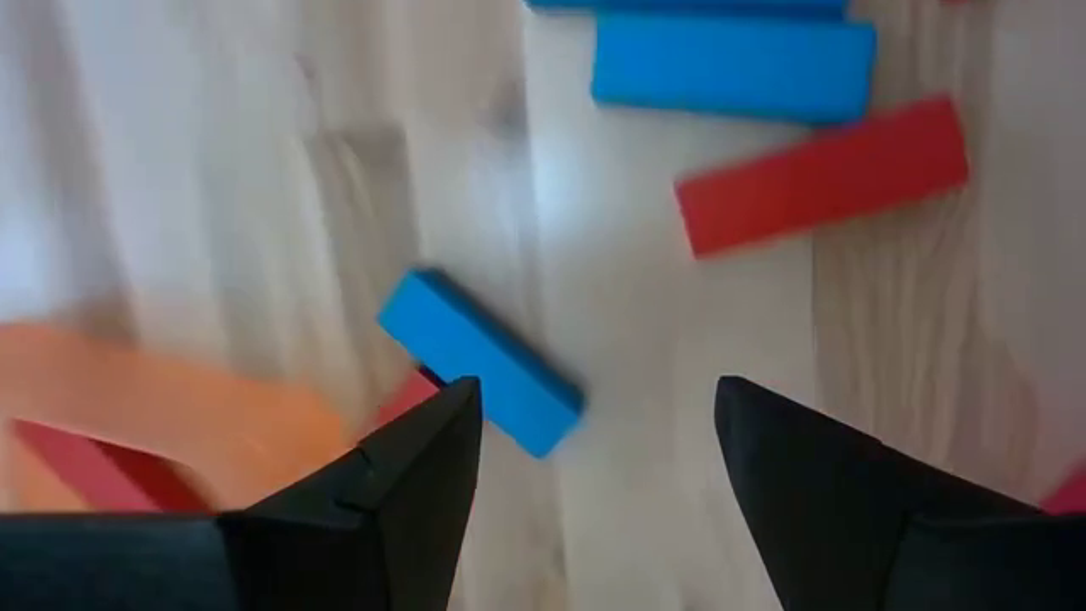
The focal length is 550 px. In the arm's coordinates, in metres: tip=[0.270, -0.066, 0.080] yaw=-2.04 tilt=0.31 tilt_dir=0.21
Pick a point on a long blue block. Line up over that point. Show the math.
Long blue block: at (431, 316)
Spot straight below the gripper: (625, 339)
Gap right in the image ~ -0.063 m
Gap up in the image ~ 0.009 m
Image right, in the arm's axes = (cos(yaw), sin(yaw)) = (cos(-2.04), sin(-2.04)) = (-0.452, -0.892)
Image up, in the arm's axes = (-sin(yaw), cos(yaw)) = (0.892, -0.452)
Move = gap right * image right + gap up * image up = -0.063 * (-0.452, -0.892) + 0.009 * (0.892, -0.452) = (0.037, 0.052) m
New position = tip + move = (0.270, -0.066) + (0.037, 0.052) = (0.307, -0.014) m
Length of the move = sqrt(0.037**2 + 0.052**2) = 0.064 m
Lined up before moving (within 0.02 m)? 0.064 >= 0.02, so no
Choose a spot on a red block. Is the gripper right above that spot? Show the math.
Red block: at (888, 162)
Spot straight below the gripper: (625, 339)
Gap right in the image ~ 0.073 m
Gap up in the image ~ 0.054 m
Image right, in the arm's axes = (cos(yaw), sin(yaw)) = (cos(-2.04), sin(-2.04)) = (-0.452, -0.892)
Image up, in the arm's axes = (-sin(yaw), cos(yaw)) = (0.892, -0.452)
Move = gap right * image right + gap up * image up = 0.073 * (-0.452, -0.892) + 0.054 * (0.892, -0.452) = (0.015, -0.090) m
New position = tip + move = (0.270, -0.066) + (0.015, -0.090) = (0.285, -0.156) m
Length of the move = sqrt(0.015**2 + (-0.090)**2) = 0.091 m
Lined up (within 0.02 m)? 0.091 >= 0.02, so no
